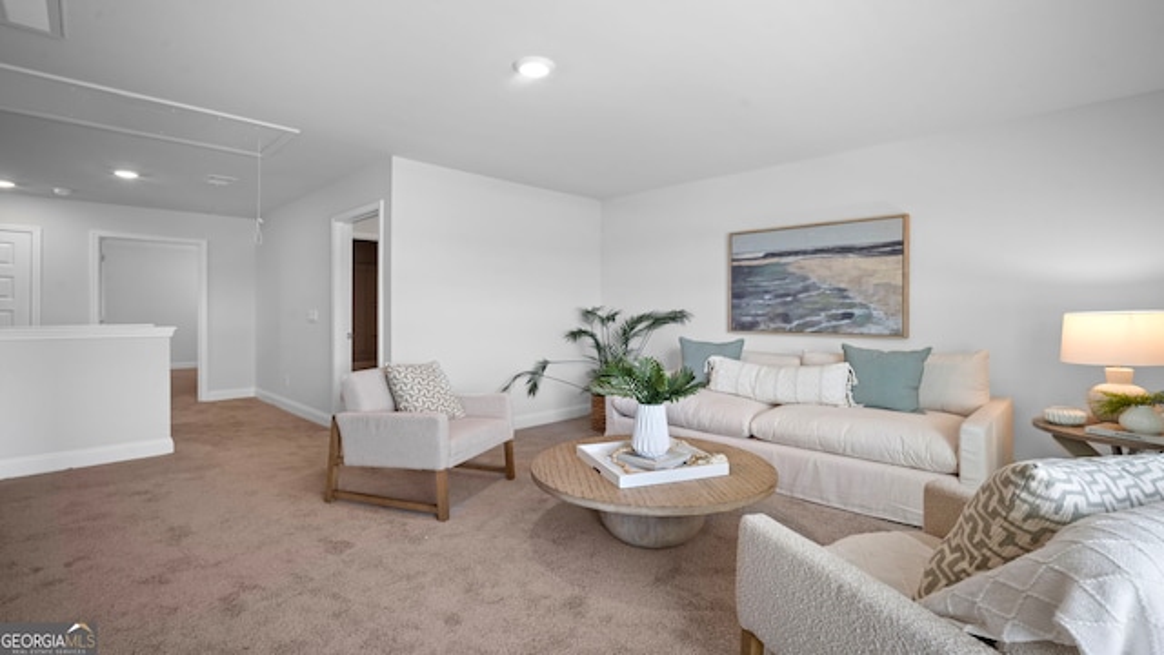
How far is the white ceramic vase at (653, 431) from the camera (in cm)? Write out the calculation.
Edge pixels: (650, 404), (650, 458)
True span ≈ 23.3 cm
Span in pixels = 458 - 404 = 54 px
Focal length ≈ 540 px
Depth = focal length · true span / span in pixels = 540 · 23.3 / 54 = 233.0 cm
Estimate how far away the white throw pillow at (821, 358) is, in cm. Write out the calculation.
Edge pixels: (799, 358), (843, 358)
True span ≈ 30.7 cm
Span in pixels = 843 - 799 = 44 px
Depth = focal length · true span / span in pixels = 540 · 30.7 / 44 = 376.8 cm
